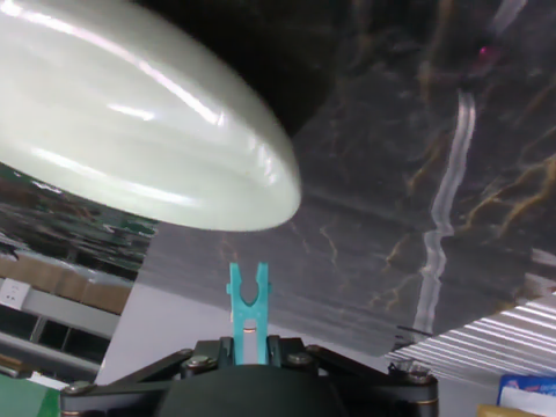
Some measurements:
what's the real distance pixel (379, 53) to the pale green plate near (105, 110)
Roughly is fine.

Around 15 centimetres.

what's the real distance pixel (133, 165) to pixel (163, 139)
Roughly is fine.

Around 4 centimetres.

what's the real distance pixel (5, 363) to pixel (494, 70)
Roughly is fine.

Around 198 centimetres.

what's the real distance pixel (77, 315) to pixel (536, 353)
Roughly is fine.

Around 182 centimetres.

is the camera less than 10 centimetres away from the pale green plate near (105, 110)

no

Please report the distance between the lens and pixel (379, 53). Roughly is fine.

Somewhere near 16 centimetres.

Please report the distance between the lens and pixel (536, 353). Roughly is fine.

The depth is 51 centimetres.

So how far away from us is pixel (133, 165) in this picture? Roughly is fine.

Depth: 30 centimetres.

